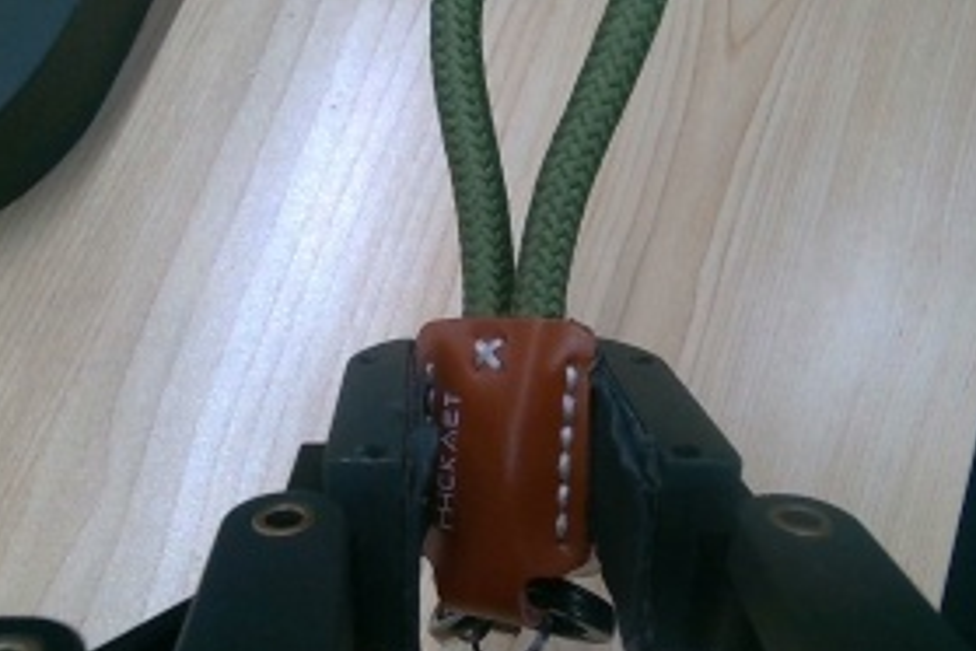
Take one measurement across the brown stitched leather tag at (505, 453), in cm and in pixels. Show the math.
Actual size ≈ 3.8 cm
Edges: (505, 320), (505, 624)
Size in the image = 624 - 320 = 304 px
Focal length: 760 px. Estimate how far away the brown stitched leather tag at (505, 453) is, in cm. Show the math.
Depth = focal length × actual size / size in the image = 760 × 3.8 / 304 = 9.5 cm
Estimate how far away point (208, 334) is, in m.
0.20
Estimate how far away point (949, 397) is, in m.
0.21
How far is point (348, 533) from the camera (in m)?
0.08
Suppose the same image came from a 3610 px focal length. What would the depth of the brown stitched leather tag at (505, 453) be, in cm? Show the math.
Depth = focal length × actual size / size in the image = 3610 × 3.8 / 304 = 45.1 cm
